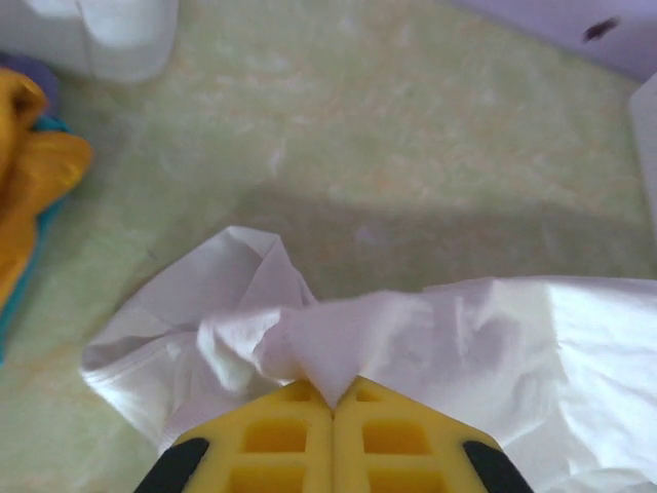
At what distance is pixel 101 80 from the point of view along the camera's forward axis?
0.980 ft

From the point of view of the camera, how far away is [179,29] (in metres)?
0.34

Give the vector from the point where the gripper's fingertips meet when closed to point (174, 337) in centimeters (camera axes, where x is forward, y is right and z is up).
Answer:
(16.7, -10.2, -3.0)

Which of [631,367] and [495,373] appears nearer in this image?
[495,373]

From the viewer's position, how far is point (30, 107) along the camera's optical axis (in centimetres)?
22.3

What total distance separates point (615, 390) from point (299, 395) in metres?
0.25

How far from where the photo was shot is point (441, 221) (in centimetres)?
39.2

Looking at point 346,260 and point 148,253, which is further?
point 346,260

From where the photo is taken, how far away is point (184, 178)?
0.31 meters

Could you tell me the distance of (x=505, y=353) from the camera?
0.699 feet

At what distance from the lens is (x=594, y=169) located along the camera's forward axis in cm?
51.0

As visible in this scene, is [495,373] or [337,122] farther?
[337,122]

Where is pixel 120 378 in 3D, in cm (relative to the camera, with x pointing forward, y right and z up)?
(24.8, -12.9, -8.2)

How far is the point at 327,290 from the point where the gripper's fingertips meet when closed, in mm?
234

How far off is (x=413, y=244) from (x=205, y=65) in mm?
238

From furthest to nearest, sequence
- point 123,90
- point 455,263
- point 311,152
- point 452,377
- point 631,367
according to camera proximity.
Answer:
1. point 455,263
2. point 311,152
3. point 123,90
4. point 631,367
5. point 452,377

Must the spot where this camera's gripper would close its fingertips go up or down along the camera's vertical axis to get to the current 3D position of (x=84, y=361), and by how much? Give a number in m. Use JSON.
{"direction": "down", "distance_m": 0.041}

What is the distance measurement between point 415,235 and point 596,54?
1.526 ft

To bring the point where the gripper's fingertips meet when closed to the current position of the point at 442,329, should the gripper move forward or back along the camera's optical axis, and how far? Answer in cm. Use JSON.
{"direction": "forward", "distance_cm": 10.6}

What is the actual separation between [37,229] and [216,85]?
18.2cm

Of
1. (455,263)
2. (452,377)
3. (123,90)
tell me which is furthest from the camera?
(455,263)

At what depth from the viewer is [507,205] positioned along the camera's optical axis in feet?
1.42

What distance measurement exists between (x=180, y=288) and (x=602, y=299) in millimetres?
270

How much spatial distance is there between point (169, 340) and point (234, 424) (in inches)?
8.40

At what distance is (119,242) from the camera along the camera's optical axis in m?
0.28

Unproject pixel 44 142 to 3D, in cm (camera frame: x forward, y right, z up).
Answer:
(21.8, -15.5, 5.7)

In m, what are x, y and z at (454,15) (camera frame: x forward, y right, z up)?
(0.478, 0.150, 0.275)
